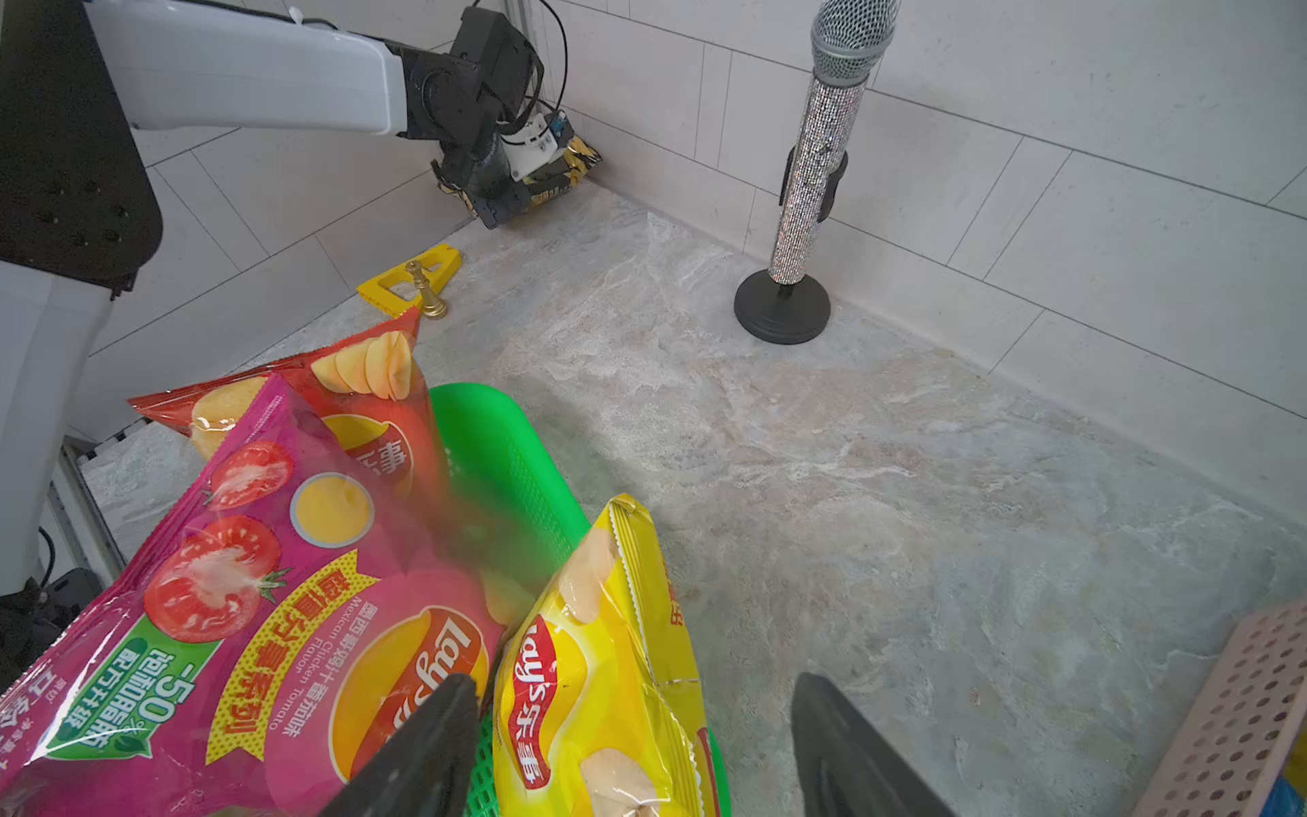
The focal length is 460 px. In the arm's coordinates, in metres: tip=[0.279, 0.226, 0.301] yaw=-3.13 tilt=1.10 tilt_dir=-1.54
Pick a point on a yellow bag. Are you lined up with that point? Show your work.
Yellow bag: pixel (601, 724)
Going straight down, the gripper lands at: (647, 743)
Error right in the image: about -0.020 m
Error up in the image: about 0.007 m
Image right, in the arm's axes = (cos(yaw), sin(yaw)) = (cos(-3.13), sin(-3.13)) = (-1.000, -0.012)
Image up, in the arm's axes = (-sin(yaw), cos(yaw)) = (0.012, -1.000)
Move = error right * image right + error up * image up = -0.020 * (-1.000, -0.012) + 0.007 * (0.012, -1.000) = (0.020, -0.007) m
Goal = tip + move = (0.279, 0.226) + (0.020, -0.007) = (0.299, 0.219) m
Length of the move = sqrt(0.020^2 + (-0.007)^2) = 0.021 m
Lined up (within 0.02 m)? 0.021 >= 0.02, so no
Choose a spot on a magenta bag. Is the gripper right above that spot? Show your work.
Magenta bag: pixel (288, 617)
Going straight down, the gripper lands at: (647, 743)
Error right in the image: about -0.183 m
Error up in the image: about 0.051 m
Image right, in the arm's axes = (cos(yaw), sin(yaw)) = (cos(-3.13), sin(-3.13)) = (-1.000, -0.012)
Image up, in the arm's axes = (-sin(yaw), cos(yaw)) = (0.012, -1.000)
Move = error right * image right + error up * image up = -0.183 * (-1.000, -0.012) + 0.051 * (0.012, -1.000) = (0.184, -0.049) m
Goal = tip + move = (0.279, 0.226) + (0.184, -0.049) = (0.463, 0.177) m
Length of the move = sqrt(0.184^2 + (-0.049)^2) = 0.190 m
Lined up (within 0.02 m)? 0.190 >= 0.02, so no
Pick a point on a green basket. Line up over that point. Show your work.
Green basket: pixel (497, 452)
Going straight down, the gripper lands at: (647, 743)
Error right in the image: about -0.135 m
Error up in the image: about 0.212 m
Image right, in the arm's axes = (cos(yaw), sin(yaw)) = (cos(-3.13), sin(-3.13)) = (-1.000, -0.012)
Image up, in the arm's axes = (-sin(yaw), cos(yaw)) = (0.012, -1.000)
Move = error right * image right + error up * image up = -0.135 * (-1.000, -0.012) + 0.212 * (0.012, -1.000) = (0.138, -0.210) m
Goal = tip + move = (0.279, 0.226) + (0.138, -0.210) = (0.417, 0.016) m
Length of the move = sqrt(0.138^2 + (-0.210)^2) = 0.251 m
Lined up before the move (within 0.02 m)? 0.251 >= 0.02, so no
